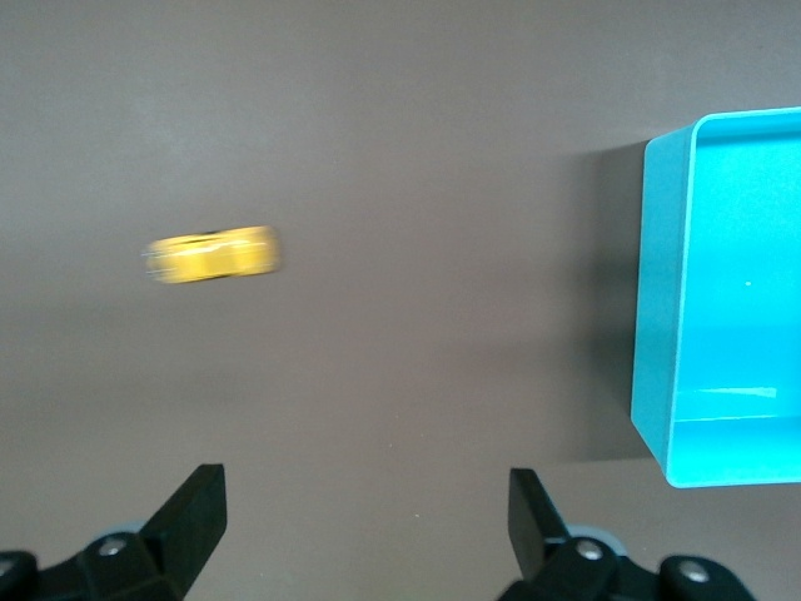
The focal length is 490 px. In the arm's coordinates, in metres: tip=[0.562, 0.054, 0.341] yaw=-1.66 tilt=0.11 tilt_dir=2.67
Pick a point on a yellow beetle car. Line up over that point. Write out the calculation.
Yellow beetle car: pixel (245, 251)
Going straight down, the gripper lands at: (403, 288)
Gap right in the picture ~ -0.159 m
Gap up in the picture ~ 0.042 m
Picture right, in the arm's axes = (cos(yaw), sin(yaw)) = (cos(-1.66), sin(-1.66)) = (-0.089, -0.996)
Picture up, in the arm's axes = (-sin(yaw), cos(yaw)) = (0.996, -0.089)
Move = gap right * picture right + gap up * picture up = -0.159 * (-0.089, -0.996) + 0.042 * (0.996, -0.089) = (0.056, 0.155) m
Target = tip + move = (0.562, 0.054) + (0.056, 0.155) = (0.618, 0.209) m
Length of the move = sqrt(0.056**2 + 0.155**2) = 0.165 m
Lined up already (within 0.02 m)? 0.165 >= 0.02, so no
